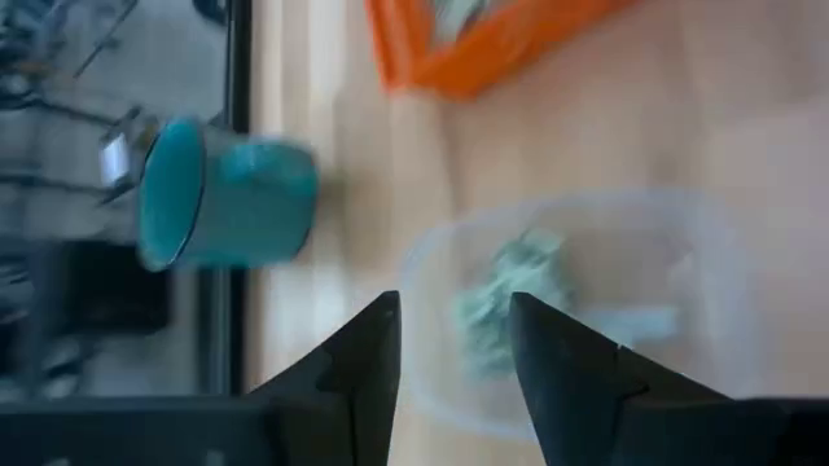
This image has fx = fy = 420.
1. Want the teal cup closer to the image centre? Push it from which side, right or left?
left
2. After turning this image 90 degrees to the left, is the teal cup in the bottom or top half?
bottom
